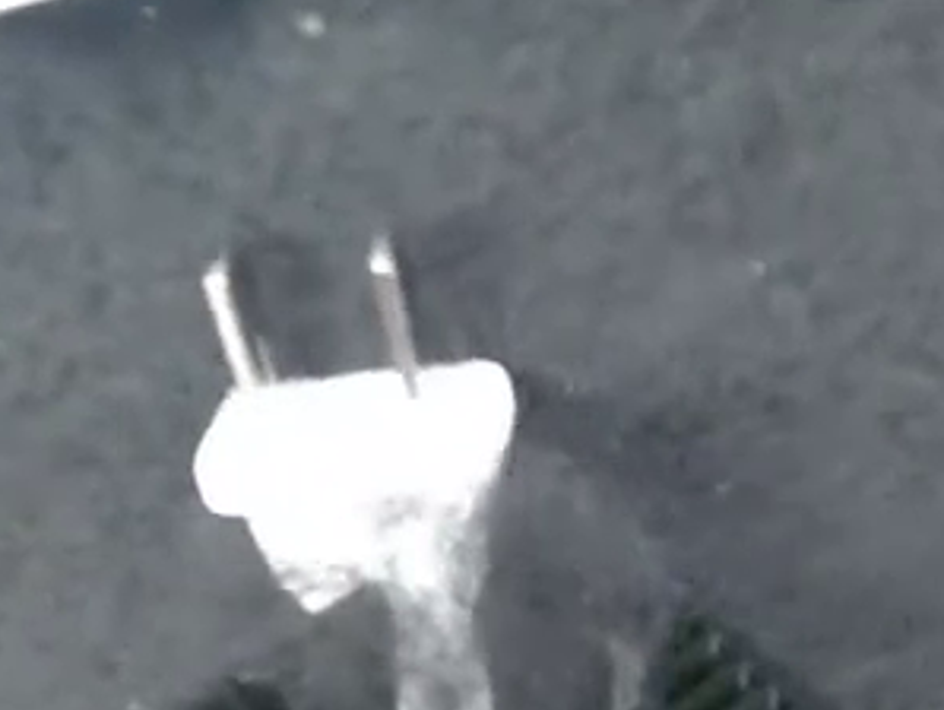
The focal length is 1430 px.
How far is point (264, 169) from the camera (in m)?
0.109
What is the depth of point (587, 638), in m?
0.127
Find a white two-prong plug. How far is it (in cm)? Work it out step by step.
Position in the image: (365, 470)
Edge pixels: (208, 502), (490, 516)
Apparent span = √((490 − 208)² + (516 − 502)²) = 282 px
Physical span ≈ 2.3 cm
Depth = focal length × physical span / apparent span = 1430 × 2.3 / 282 = 11.7 cm
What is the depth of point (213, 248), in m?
0.112
